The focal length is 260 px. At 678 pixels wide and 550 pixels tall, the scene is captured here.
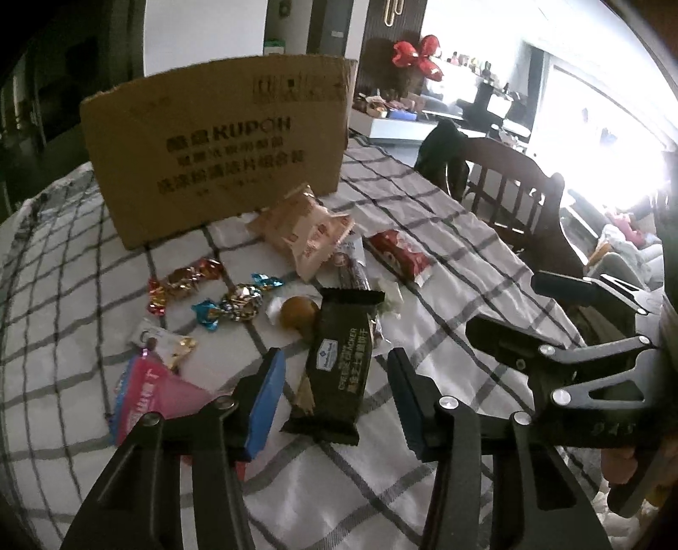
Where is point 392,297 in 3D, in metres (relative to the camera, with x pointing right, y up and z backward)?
(0.040, -0.007, -0.182)

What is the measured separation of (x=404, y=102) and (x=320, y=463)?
278.7 centimetres

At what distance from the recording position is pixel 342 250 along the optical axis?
198 millimetres

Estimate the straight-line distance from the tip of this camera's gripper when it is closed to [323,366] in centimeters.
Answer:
1.4

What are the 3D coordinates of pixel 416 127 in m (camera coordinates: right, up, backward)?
(0.783, 1.562, -2.112)

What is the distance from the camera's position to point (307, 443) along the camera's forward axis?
0.402 ft

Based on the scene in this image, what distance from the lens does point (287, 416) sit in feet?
0.431

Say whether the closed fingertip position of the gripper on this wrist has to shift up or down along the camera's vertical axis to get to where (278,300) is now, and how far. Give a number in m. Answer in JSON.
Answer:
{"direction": "up", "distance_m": 0.026}

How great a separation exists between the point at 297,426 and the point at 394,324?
0.094m

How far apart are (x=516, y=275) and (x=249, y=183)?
0.932 feet

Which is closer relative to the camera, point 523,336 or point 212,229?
point 523,336

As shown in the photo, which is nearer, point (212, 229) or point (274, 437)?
point (274, 437)

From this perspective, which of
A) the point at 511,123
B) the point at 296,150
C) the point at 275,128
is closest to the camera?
the point at 275,128

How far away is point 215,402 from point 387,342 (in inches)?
4.69

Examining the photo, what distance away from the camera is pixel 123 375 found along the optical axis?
0.351 feet

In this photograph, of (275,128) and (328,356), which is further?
(275,128)

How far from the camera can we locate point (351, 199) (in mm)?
275

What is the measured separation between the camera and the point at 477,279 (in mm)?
219

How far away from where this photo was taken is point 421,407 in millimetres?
76

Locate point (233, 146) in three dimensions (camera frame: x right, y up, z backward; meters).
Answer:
(-0.083, 0.114, -0.176)

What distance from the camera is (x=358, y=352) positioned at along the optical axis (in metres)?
0.141

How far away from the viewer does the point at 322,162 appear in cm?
23.3

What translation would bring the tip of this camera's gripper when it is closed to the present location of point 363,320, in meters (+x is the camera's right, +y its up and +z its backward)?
(0.016, 0.015, -0.019)

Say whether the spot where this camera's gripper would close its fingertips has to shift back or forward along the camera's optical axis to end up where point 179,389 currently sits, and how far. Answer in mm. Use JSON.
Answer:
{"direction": "back", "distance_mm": 18}

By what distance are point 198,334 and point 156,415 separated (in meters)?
0.096

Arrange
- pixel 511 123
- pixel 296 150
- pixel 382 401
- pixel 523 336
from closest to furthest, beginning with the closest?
pixel 523 336 < pixel 382 401 < pixel 296 150 < pixel 511 123

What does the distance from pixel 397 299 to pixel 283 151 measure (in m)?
0.158
